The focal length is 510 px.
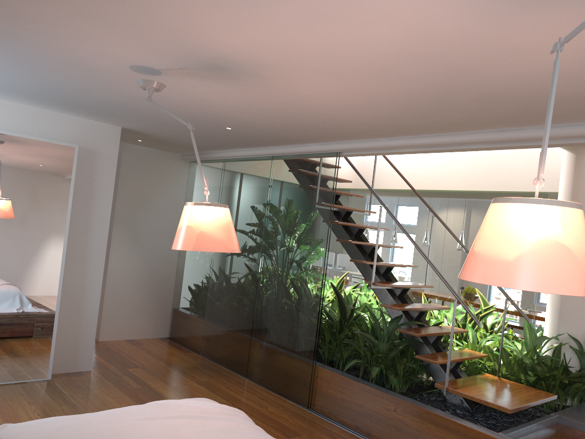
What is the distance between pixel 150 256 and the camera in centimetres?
628

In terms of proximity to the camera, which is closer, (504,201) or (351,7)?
(504,201)

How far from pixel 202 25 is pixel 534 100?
5.54 ft

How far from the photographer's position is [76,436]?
84.3 inches

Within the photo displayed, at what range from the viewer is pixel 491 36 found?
6.17 feet

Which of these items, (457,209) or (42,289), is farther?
(457,209)

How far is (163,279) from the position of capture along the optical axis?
21.1ft

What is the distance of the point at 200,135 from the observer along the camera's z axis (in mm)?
4840

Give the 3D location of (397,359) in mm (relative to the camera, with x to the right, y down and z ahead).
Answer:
(866, 1149, 4173)

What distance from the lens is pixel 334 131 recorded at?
393cm

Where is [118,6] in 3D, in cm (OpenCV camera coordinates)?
(-69, -84, 201)

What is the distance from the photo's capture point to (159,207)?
6.33 m

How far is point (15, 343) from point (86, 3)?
331 centimetres

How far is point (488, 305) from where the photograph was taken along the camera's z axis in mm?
5389

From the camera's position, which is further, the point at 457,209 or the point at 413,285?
the point at 457,209

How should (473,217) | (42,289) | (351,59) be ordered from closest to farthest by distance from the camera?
(351,59), (42,289), (473,217)

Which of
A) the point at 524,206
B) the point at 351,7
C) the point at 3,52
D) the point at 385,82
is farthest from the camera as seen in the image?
the point at 3,52

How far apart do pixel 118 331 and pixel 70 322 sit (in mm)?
1447

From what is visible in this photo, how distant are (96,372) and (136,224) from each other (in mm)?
1948

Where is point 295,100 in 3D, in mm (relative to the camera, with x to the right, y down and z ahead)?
(18, -735, 3136)

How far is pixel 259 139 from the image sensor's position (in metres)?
4.68

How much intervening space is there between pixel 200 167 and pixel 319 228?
82.1 inches

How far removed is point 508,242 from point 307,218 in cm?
342
